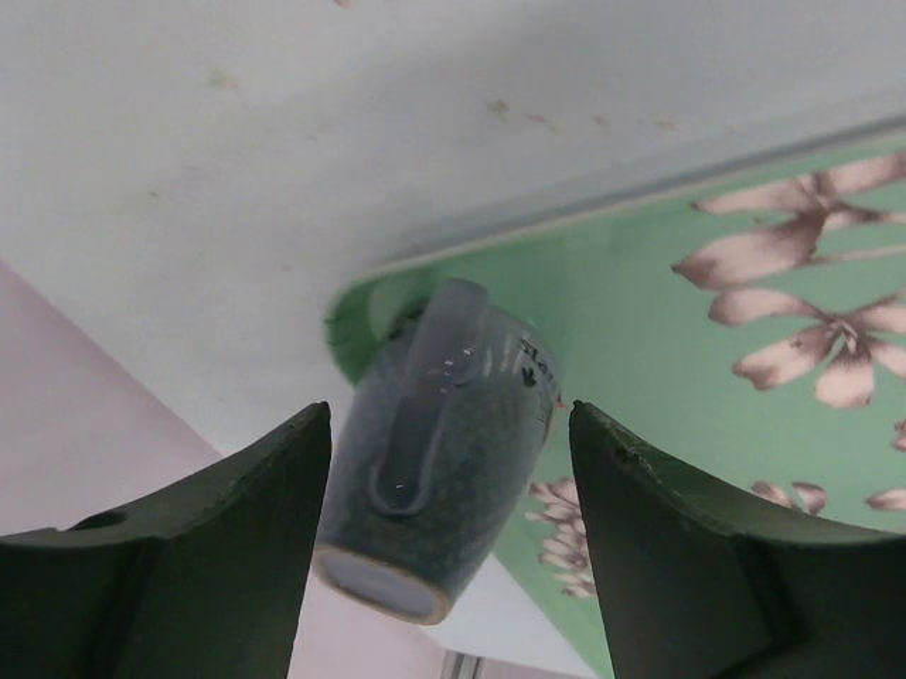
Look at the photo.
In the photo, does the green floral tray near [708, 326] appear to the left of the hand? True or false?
False.
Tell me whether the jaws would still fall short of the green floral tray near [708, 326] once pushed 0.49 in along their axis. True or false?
True.
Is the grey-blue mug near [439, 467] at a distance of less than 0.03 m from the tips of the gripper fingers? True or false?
True.
